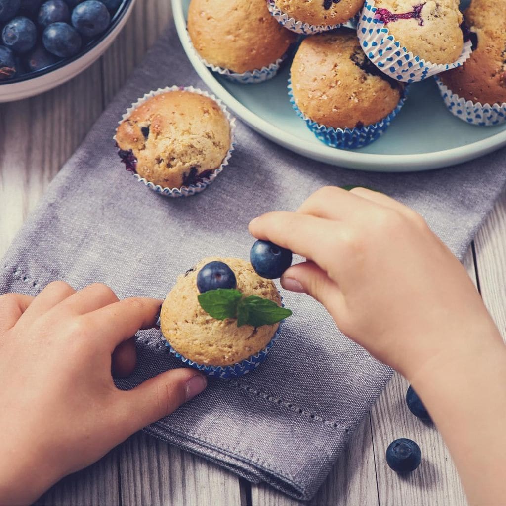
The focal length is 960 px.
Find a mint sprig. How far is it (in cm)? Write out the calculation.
Location: (241, 308)
Opposite edges: (198, 299), (290, 315)
Size in the image = sqrt((290 - 198)^2 + (315 - 299)^2) = 93 px
Physical size ≈ 4.2 cm
Depth = focal length * physical size / size in the image = 960 * 4.2 / 93 = 43.4 cm
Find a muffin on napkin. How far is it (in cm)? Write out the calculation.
Location: (222, 317)
Opposite edges: (162, 332), (280, 302)
Size in the image = sqrt((280 - 162)^2 + (332 - 302)^2) = 122 px
Physical size ≈ 5.7 cm
Depth = focal length * physical size / size in the image = 960 * 5.7 / 122 = 44.9 cm
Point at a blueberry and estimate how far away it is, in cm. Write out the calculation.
Location: (270, 259)
Opposite edges: (250, 250), (288, 267)
Size in the image = sqrt((288 - 250)^2 + (267 - 250)^2) = 42 px
Physical size ≈ 1.8 cm
Depth = focal length * physical size / size in the image = 960 * 1.8 / 42 = 41.1 cm
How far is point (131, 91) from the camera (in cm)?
55.2
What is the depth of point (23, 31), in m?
0.503
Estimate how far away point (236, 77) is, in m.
0.527
